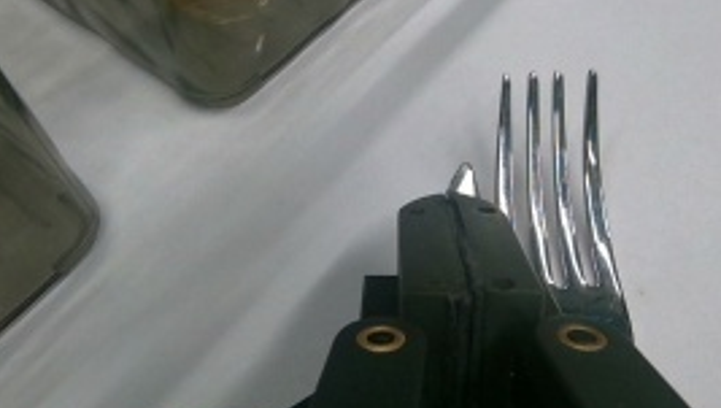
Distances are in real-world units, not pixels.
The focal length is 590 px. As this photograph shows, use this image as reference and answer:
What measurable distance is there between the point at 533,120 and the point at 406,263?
6.9cm

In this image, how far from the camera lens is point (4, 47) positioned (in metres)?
0.144

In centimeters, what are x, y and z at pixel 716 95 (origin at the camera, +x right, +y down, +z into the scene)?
(8.8, -2.7, 14.0)

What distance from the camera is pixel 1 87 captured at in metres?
0.086

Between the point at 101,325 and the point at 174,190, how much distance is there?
0.031 metres

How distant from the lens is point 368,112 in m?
0.136

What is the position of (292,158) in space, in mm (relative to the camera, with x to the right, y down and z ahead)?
(-15, -10, 130)

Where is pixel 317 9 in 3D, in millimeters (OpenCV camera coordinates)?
(-10, -46, 139)

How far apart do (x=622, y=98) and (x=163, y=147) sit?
108 millimetres

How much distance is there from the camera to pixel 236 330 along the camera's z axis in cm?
11.1

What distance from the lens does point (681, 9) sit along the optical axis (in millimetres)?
154

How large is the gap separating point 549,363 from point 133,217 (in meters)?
0.090

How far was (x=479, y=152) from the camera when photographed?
131mm

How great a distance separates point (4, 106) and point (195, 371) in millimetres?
53

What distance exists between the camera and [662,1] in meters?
0.156

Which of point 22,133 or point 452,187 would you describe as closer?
point 22,133

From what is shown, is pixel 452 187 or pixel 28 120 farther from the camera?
pixel 452 187

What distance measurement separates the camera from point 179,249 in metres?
0.119

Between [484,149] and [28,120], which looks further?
[484,149]

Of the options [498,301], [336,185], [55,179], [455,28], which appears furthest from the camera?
[455,28]

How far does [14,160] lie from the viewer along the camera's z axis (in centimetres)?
9.2

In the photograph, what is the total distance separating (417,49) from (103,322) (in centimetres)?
9.3

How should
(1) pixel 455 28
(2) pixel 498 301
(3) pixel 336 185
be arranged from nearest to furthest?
(2) pixel 498 301 < (3) pixel 336 185 < (1) pixel 455 28
